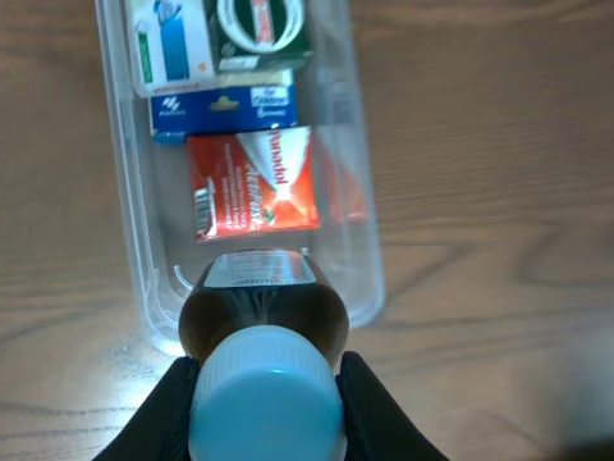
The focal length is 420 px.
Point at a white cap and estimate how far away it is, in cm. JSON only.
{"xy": [267, 405], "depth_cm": 7.4}
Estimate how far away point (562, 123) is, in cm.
35.3
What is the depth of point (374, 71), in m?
0.330
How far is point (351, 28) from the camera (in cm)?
32.8
